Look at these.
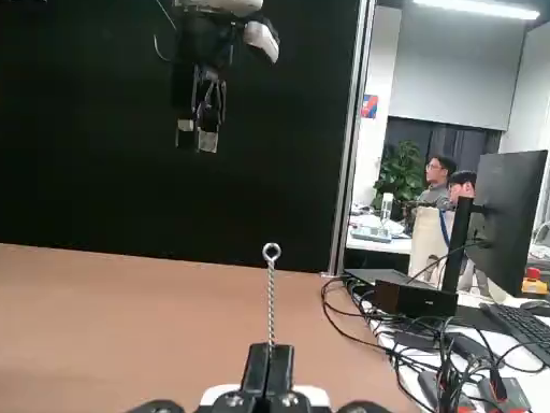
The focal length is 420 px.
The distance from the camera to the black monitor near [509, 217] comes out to 0.94 m.
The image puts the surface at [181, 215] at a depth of 1.36 m.
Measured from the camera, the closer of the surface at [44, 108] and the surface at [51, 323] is the surface at [51, 323].
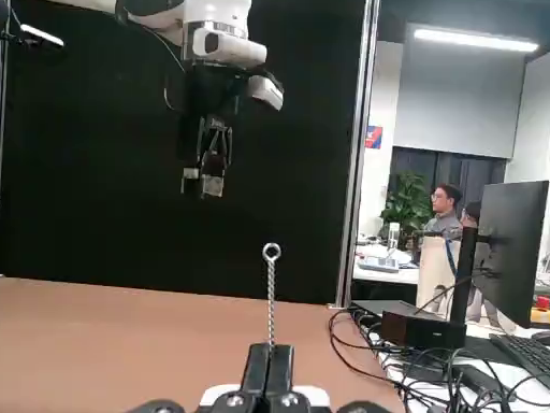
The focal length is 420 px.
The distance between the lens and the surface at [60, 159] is 1.36 m.
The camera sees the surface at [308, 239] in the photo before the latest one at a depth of 1.36 m.
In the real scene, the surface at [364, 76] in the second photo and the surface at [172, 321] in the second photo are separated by 0.92 m, point to point.
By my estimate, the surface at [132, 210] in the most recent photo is 1.37 m from the camera.
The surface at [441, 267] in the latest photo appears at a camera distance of 1.45 m.
